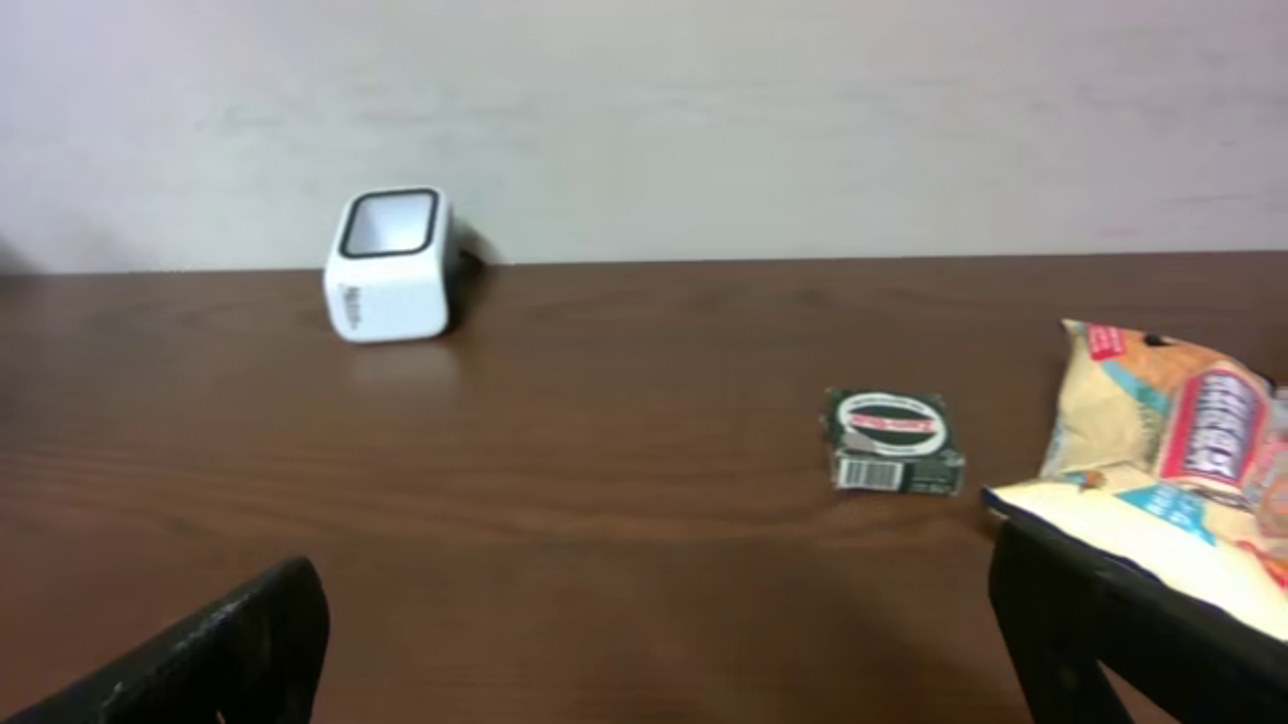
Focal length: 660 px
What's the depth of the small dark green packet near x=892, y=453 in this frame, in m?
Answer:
0.334 m
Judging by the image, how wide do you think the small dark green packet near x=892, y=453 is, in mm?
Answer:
64 mm
